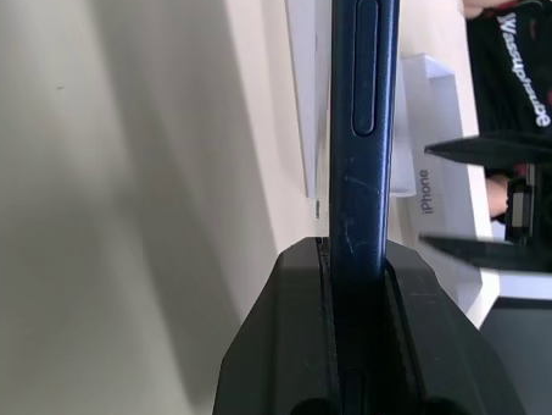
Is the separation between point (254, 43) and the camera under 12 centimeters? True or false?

False

